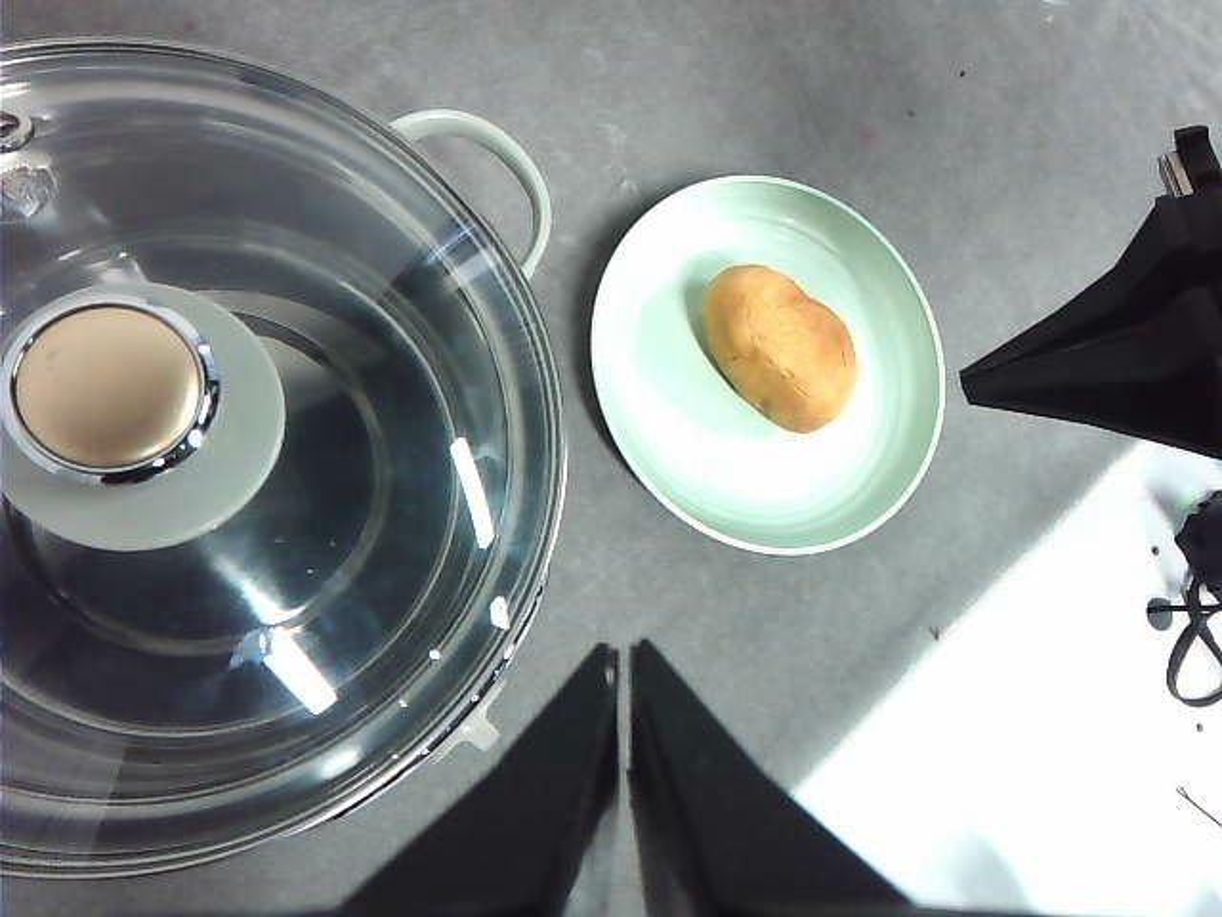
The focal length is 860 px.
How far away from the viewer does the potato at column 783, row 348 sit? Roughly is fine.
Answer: ~44cm
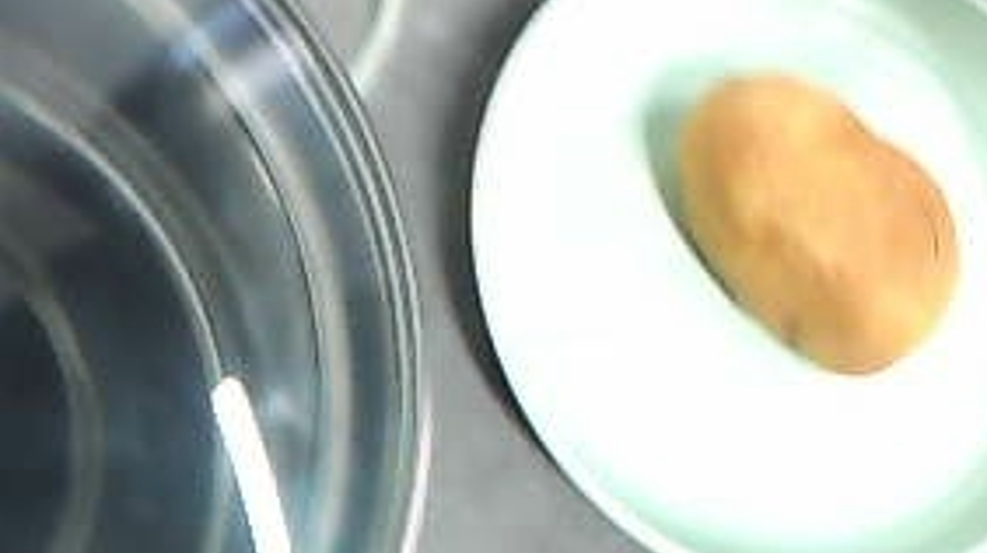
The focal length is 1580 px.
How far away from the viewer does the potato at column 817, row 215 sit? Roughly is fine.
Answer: ~44cm
